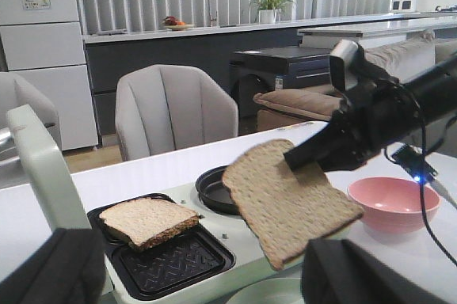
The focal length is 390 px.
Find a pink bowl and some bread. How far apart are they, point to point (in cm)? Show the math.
Pink bowl: pixel (389, 200), depth ~ 67.1 cm
Bread: pixel (291, 208), depth ~ 40.1 cm
Gap in the image plane ~ 22.8 cm
Depth gap = 67.1 - 40.1 = 27.0 cm
Total distance = sqrt(gap in the image plane**2 + depth gap**2) = sqrt(22.8**2 + 27.0**2) = 35.3 cm
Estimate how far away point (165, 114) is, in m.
1.508
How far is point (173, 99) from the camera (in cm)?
151.0
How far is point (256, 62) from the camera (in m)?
2.368
